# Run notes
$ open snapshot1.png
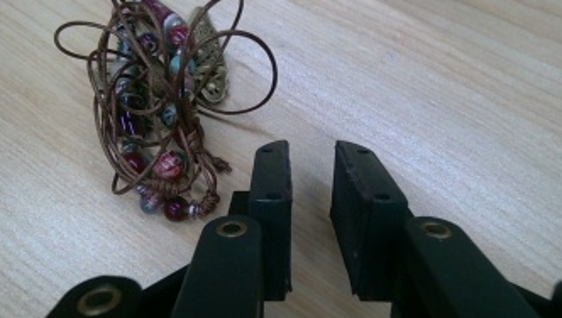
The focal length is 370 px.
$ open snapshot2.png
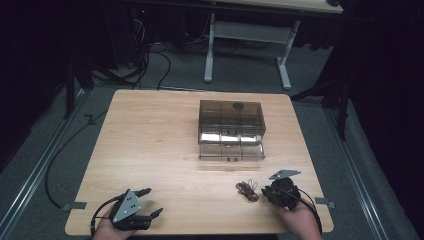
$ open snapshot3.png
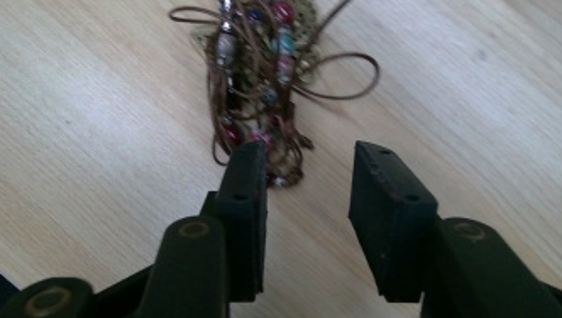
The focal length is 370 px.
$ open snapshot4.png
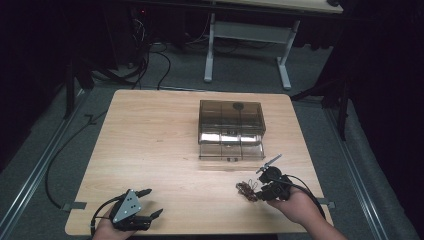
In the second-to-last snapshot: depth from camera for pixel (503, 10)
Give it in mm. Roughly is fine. About 131 millimeters
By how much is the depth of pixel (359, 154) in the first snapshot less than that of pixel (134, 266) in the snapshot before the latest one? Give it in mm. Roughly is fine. 51 millimeters
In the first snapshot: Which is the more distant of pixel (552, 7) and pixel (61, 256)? Pixel (552, 7)
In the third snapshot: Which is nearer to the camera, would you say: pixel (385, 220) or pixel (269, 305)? Pixel (385, 220)
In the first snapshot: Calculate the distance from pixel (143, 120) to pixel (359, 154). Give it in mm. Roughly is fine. About 68 millimeters
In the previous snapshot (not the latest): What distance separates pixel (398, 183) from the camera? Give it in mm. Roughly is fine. About 80 millimeters
